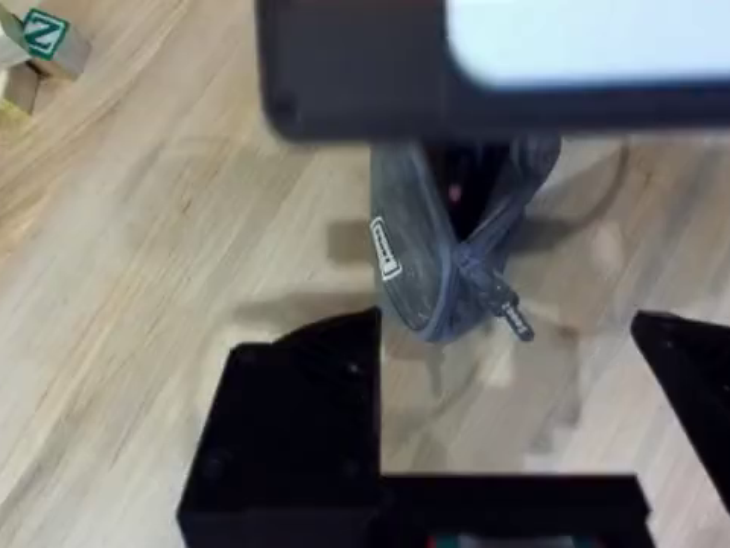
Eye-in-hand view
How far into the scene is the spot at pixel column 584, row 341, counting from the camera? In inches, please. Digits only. 15
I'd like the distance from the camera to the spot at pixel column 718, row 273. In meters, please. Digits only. 0.38
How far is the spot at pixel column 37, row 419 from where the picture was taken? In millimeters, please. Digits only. 367
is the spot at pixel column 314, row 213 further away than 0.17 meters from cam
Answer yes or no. Yes
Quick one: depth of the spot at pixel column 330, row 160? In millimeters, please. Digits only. 391
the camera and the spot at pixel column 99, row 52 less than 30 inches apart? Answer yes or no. Yes
